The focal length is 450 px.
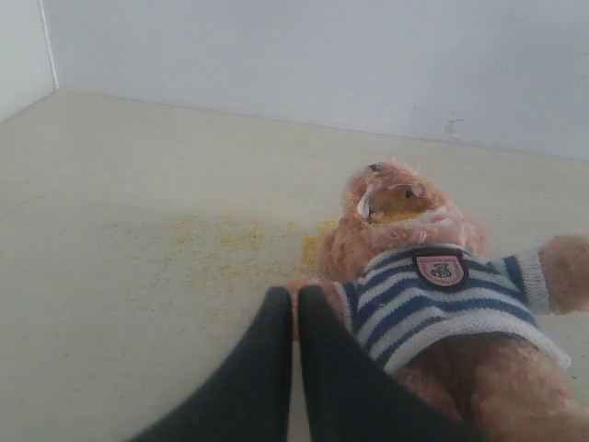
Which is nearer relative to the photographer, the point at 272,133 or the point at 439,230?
the point at 439,230

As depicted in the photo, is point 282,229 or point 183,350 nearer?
point 183,350

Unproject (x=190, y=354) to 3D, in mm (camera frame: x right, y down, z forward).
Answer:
(-72, 108, 319)

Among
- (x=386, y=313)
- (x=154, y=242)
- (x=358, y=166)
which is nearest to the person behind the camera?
(x=386, y=313)

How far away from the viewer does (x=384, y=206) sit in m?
0.356

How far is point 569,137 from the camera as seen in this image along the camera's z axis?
620mm

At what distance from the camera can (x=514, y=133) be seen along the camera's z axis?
0.628m

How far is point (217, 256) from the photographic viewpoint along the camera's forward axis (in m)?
0.408

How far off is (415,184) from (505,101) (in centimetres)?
33.6

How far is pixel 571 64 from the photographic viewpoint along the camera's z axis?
56.9 cm

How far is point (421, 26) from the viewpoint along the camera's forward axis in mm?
573

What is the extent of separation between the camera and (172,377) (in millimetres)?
303

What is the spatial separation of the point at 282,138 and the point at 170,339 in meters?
0.361

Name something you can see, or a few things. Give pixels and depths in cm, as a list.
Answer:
- teddy bear (433, 305): 26.5 cm

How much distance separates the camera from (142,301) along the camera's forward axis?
356 millimetres

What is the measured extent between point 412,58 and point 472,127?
0.131 metres

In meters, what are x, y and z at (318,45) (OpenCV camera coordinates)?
(0.035, -0.207, 0.608)

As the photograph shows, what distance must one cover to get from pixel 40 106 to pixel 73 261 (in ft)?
1.216
